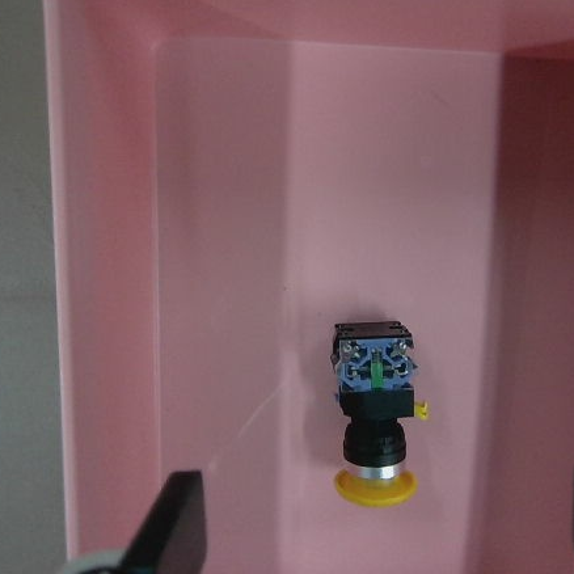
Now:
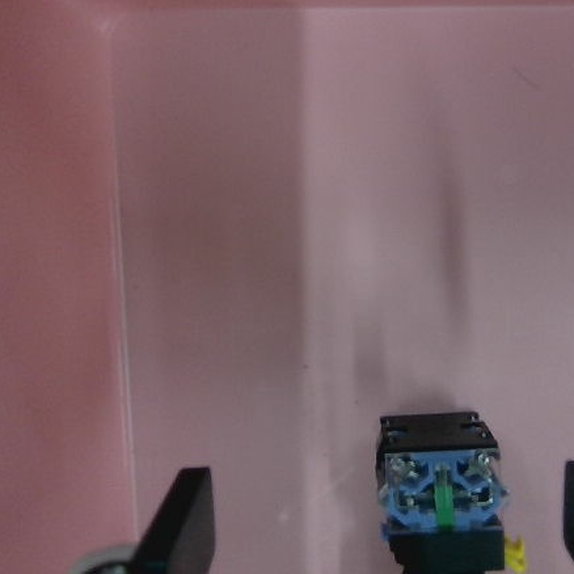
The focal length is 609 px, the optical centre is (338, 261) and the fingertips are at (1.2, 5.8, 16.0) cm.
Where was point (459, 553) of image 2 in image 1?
[384, 405]
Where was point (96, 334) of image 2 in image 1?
[142, 260]
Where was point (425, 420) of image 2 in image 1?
[365, 324]
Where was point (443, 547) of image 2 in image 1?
[375, 401]
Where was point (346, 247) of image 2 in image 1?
[316, 207]
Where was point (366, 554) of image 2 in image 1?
[322, 417]
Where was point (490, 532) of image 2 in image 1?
[405, 392]
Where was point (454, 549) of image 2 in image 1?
[381, 403]
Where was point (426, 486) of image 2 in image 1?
[365, 362]
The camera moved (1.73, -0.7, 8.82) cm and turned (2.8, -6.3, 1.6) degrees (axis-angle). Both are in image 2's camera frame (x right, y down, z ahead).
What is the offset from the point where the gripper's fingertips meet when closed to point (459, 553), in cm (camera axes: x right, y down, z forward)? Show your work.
Same point in image 1: (384, 405)
Lens distortion: small
Without the rotation = (384, 405) rotated by (-2.8, 6.3, -1.6) degrees = (458, 437)
Parallax in y = 437 - 553 = -116 px
Pixels from centre = 437 - 261 = 176 px
Depth = (focal length * move down - pixels from centre * move ahead) / parallax = (609 * (-0.7) - 176 * 8.82) / (-116) = (-426.3 - 1552.32) / (-116) = -1978.62 / (-116) = 17.1 cm
Right of the camera = (x - centre x) * depth / focal length = (459 - 338) * 17.1 / 609 = 3.4 cm
Down from the camera = (y - centre y) * depth / focal length = (553 - 261) * 17.1 / 609 = 8.2 cm
Offset = (right, down, depth) - fingertips = (3.4, 8.2, 17.1) - (1.2, 5.8, 16.0) = (2.2, 2.4, 1.1) cm
Between the fingers? no
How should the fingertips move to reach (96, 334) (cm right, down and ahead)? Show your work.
Same point in image 1: (142, 260)
Lens distortion: small
Without the rotation = (142, 260) rotated by (-2.8, 6.3, -1.6) degrees = (214, 294)
Parallax in x = 214 - 96 = 118 px
Pixels from centre = 214 - 338 = -124 px
Depth = (focal length * move right - pixels from centre * move ahead) / parallax = (609 * 1.73 - (-124) * 8.82) / 118 = (1053.57 - (-1093.68)) / 118 = 2147.25 / 118 = 18.2 cm
Right of the camera = (x - centre x) * depth / focal length = (96 - 338) * 18.2 / 609 = -7.2 cm
Down from the camera = (y - centre y) * depth / focal length = (334 - 261) * 18.2 / 609 = 2.2 cm
Offset = (right, down, depth) - fingertips = (-7.2, 2.2, 18.2) - (1.2, 5.8, 16.0) = (-8.4, -3.6, 2.2) cm
Between the fingers? no
